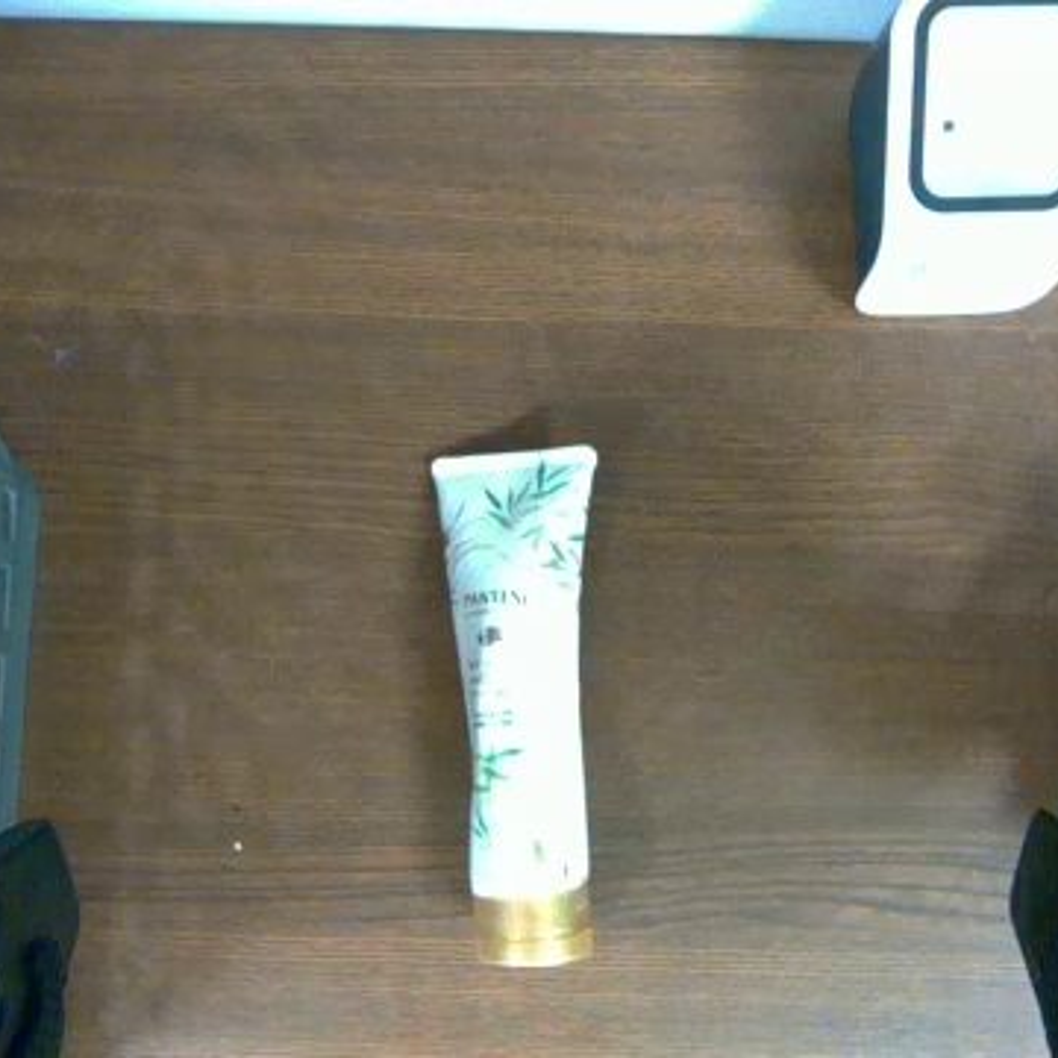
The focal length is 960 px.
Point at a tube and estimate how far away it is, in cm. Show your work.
Position in the image: (512, 498)
Edge pixels: (514, 454), (514, 965)
Span in pixels = 965 - 454 = 511 px
Real span ≈ 21.0 cm
Distance = focal length × real span / span in pixels = 960 × 21.0 / 511 = 39.5 cm
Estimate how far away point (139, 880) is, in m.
0.417
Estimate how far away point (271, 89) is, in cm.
46.4
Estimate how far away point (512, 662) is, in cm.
38.9
